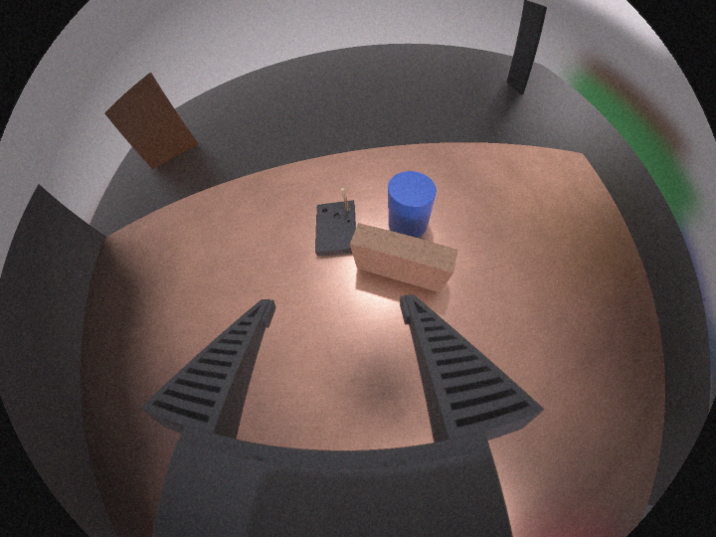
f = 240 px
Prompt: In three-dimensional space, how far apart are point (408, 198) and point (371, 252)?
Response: approx. 0.067 metres

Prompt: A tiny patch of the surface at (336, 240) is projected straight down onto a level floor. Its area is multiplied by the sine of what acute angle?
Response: approx. 90°

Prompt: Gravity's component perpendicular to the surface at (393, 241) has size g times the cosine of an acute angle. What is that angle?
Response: approx. 0°

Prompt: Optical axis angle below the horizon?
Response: approx. 67°

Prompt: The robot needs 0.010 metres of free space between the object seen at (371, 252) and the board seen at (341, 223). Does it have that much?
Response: nope

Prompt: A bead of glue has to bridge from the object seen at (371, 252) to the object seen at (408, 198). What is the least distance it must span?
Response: approx. 0.029 metres

